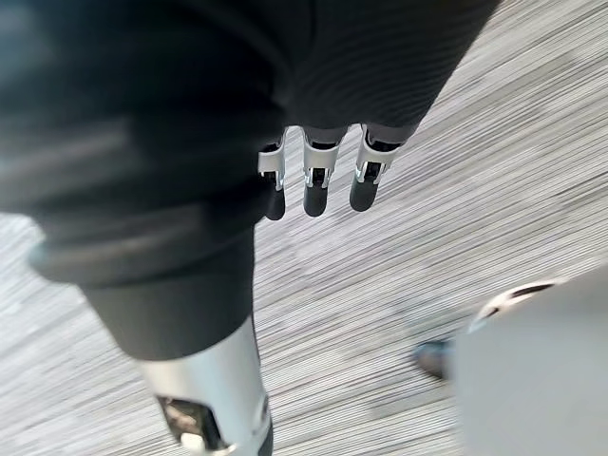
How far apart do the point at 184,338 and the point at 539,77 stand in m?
0.748

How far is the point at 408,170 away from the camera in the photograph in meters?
0.595

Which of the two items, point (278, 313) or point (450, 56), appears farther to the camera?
point (278, 313)

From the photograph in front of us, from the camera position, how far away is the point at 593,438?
3.71 inches

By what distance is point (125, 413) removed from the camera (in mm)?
787

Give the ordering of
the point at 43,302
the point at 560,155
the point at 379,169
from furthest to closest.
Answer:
1. the point at 43,302
2. the point at 560,155
3. the point at 379,169

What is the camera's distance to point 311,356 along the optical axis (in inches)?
24.27

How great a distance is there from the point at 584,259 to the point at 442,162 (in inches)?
11.15

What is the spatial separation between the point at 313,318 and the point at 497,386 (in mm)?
509

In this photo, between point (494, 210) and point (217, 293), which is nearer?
point (217, 293)

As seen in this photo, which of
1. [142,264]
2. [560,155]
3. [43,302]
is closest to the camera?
[142,264]

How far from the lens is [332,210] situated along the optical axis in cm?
64.7

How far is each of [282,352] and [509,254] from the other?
48.8cm

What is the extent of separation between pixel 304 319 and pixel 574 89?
673 millimetres

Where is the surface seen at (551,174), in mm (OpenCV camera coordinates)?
(448, -117, 502)

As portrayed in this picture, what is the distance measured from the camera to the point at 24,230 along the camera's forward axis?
1.146m

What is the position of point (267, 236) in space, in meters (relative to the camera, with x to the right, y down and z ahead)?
(-0.074, -0.011, 0.701)

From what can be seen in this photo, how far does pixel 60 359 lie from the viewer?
0.930 m

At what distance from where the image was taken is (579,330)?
12.4cm

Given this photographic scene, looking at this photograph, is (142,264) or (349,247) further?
(349,247)

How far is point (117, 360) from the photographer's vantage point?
2.726 feet

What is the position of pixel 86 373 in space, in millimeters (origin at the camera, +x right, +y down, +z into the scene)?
(-643, 406, 869)

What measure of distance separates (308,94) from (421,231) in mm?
553
